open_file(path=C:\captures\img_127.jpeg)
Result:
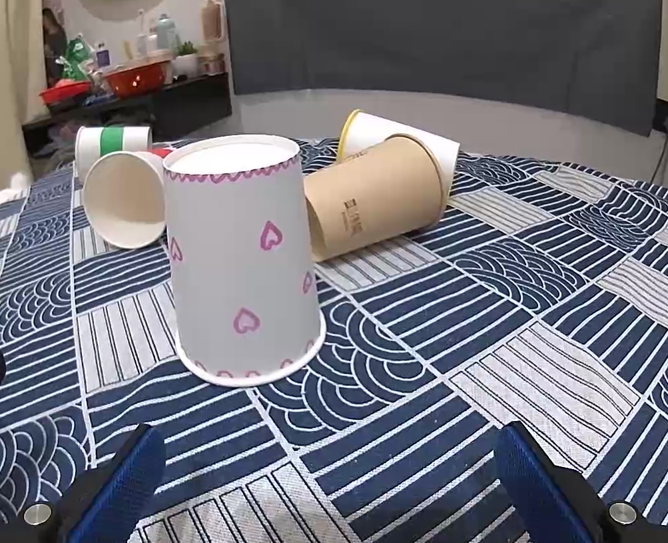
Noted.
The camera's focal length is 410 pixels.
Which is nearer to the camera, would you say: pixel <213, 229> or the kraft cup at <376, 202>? pixel <213, 229>
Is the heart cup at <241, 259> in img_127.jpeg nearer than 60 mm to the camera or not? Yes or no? no
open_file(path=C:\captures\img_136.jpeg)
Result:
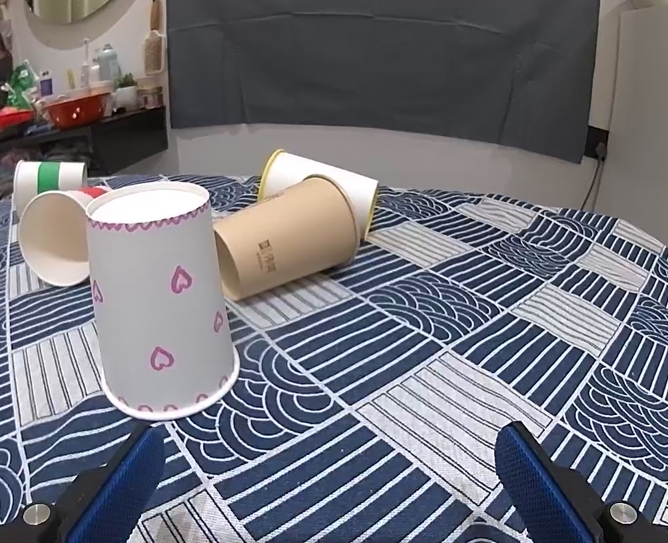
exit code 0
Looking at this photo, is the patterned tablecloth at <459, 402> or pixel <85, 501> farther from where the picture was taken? the patterned tablecloth at <459, 402>
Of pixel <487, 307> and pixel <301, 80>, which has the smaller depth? pixel <487, 307>
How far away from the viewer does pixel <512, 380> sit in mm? 202 mm
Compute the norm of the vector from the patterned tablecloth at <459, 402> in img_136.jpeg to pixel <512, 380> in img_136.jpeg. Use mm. 38 mm
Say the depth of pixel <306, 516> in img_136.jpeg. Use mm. 130 mm
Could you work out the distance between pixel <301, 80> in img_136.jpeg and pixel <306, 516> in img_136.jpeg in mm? 1038 mm
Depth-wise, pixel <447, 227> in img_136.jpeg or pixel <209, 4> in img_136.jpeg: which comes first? pixel <447, 227> in img_136.jpeg
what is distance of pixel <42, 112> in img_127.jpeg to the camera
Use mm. 1064 mm
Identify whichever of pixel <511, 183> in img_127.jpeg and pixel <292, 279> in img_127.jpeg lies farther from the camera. pixel <511, 183> in img_127.jpeg
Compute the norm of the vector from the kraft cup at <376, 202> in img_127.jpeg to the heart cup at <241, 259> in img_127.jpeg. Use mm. 114 mm
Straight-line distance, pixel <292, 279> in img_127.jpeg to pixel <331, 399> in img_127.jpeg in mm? 52 mm
